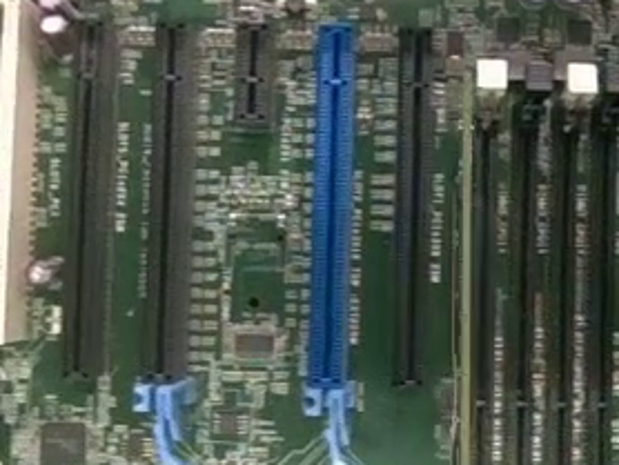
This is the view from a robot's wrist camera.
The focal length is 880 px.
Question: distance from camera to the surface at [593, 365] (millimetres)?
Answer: about 217 millimetres

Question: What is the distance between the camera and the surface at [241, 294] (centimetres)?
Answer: about 22.8 centimetres

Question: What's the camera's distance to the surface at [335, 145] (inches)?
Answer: about 8.7 inches

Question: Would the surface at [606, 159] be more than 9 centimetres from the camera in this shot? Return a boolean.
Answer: true

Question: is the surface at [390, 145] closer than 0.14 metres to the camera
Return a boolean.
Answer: false

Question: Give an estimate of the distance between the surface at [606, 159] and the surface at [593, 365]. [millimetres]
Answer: about 53 millimetres

